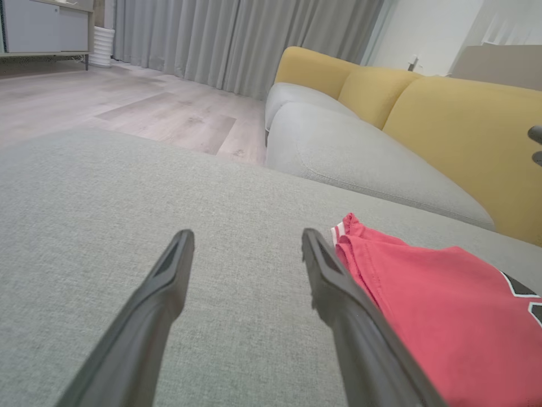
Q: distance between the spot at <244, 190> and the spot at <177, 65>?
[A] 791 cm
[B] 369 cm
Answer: B
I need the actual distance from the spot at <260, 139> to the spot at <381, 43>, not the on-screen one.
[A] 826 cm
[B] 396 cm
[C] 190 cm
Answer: C
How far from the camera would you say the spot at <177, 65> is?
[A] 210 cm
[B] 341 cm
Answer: B
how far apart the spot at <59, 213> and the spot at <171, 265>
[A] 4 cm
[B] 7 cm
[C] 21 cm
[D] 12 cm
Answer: C
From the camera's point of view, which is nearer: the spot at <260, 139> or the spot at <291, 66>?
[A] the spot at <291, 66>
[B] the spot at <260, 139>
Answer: B
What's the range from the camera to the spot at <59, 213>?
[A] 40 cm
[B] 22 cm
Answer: B
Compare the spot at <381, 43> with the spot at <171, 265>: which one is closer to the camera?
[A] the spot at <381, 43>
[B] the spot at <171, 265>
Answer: B
